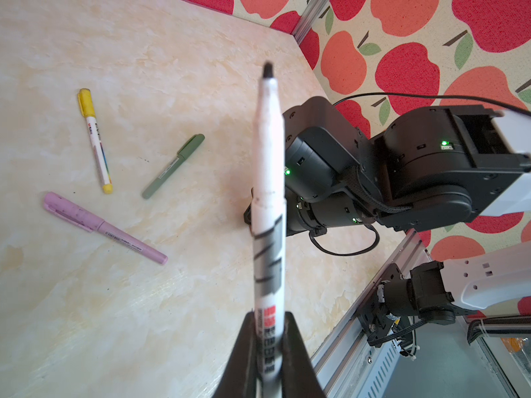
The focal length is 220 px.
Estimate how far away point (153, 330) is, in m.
0.25
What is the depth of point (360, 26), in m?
0.67
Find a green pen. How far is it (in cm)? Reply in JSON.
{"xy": [173, 166], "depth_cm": 32.5}
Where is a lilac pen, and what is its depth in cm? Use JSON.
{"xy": [102, 227], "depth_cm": 24.8}
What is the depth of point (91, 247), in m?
0.24
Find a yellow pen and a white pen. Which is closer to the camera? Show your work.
Yellow pen: at (94, 138), depth ≈ 28.2 cm
White pen: at (268, 206), depth ≈ 6.2 cm
Depths: 6.2 < 28.2
Closer to the camera: white pen
